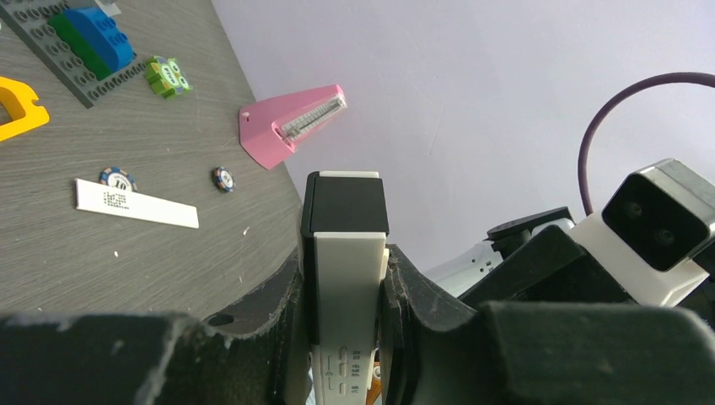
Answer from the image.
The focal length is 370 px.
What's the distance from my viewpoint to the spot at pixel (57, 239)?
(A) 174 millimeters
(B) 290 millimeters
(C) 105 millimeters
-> B
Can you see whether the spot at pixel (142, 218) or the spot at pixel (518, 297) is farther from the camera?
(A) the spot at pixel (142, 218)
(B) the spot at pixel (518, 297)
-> A
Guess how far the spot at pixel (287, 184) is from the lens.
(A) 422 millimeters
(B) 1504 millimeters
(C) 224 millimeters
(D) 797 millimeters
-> D
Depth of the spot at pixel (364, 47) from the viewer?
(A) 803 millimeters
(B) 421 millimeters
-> A
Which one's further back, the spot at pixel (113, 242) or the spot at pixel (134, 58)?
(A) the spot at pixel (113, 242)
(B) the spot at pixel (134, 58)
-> B
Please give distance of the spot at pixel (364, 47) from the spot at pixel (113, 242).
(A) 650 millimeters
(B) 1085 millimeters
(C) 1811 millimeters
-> A
